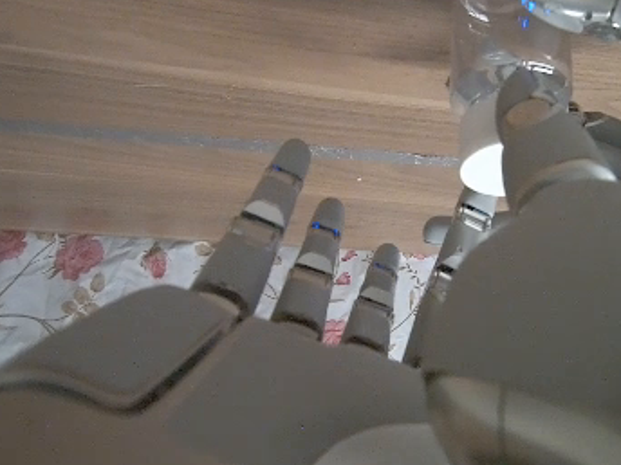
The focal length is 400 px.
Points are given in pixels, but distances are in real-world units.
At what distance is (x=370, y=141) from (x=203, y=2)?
16.6cm

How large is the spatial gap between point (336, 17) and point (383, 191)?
0.730 feet

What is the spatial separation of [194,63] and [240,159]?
11.7 centimetres

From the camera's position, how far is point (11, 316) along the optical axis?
2.051 feet

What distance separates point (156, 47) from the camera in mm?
306

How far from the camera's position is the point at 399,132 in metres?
0.355

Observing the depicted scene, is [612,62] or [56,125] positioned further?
[56,125]

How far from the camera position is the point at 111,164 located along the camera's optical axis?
1.496 ft

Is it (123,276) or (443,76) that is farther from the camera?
(123,276)

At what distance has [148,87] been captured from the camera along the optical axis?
343 mm

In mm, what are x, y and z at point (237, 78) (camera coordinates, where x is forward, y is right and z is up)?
(321, -49, 104)

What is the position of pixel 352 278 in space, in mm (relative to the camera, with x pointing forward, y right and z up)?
(628, 70, -67)

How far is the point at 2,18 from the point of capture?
303 mm

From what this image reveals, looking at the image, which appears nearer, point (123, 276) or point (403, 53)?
point (403, 53)

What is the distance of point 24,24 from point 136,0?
80 mm

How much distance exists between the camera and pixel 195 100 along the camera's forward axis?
35.0 cm

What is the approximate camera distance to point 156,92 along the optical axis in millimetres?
348
